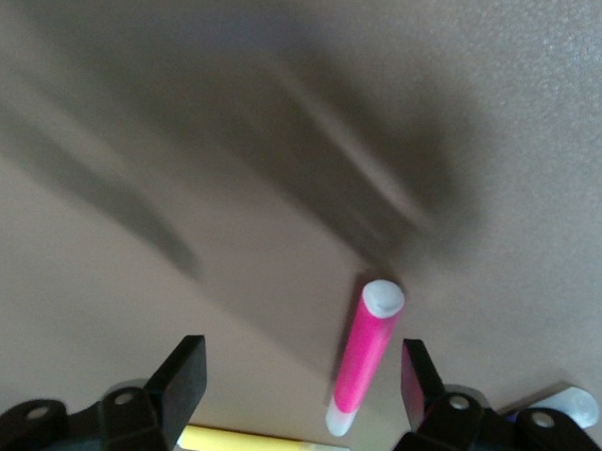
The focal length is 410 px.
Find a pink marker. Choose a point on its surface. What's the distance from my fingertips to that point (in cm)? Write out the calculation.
Where the fingertips would meet: at (303, 370), depth ≈ 16.4 cm
Pink marker: at (381, 302), depth ≈ 14.4 cm
Ahead = object depth - fingertip depth = 14.4 - 16.4 = -2.0 cm
Right of the fingertips ≈ 2.9 cm
Down from the fingertips ≈ -3.1 cm
Total distance = √(ahead² + right² + down²) = √((-2.0)² + 2.9² + (-3.1)²) = 4.7 cm
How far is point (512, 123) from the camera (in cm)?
9.7
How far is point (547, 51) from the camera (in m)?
0.085
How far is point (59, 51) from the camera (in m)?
0.107
